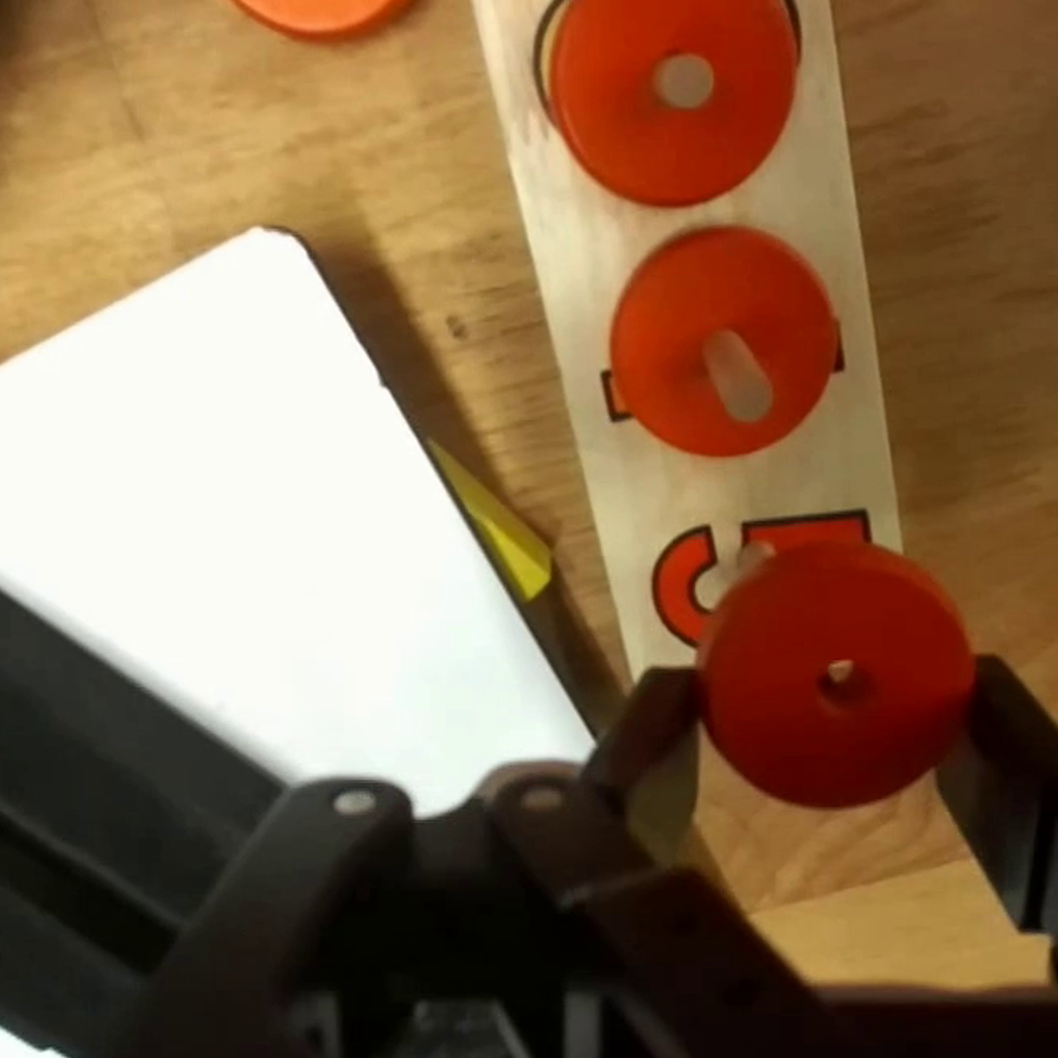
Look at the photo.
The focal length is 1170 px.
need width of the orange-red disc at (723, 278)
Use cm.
about 3.6 cm
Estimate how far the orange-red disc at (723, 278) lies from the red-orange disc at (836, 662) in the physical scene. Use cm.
about 6.7 cm
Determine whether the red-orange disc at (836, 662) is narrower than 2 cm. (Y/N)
N
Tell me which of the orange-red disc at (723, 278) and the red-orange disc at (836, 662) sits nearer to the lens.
the red-orange disc
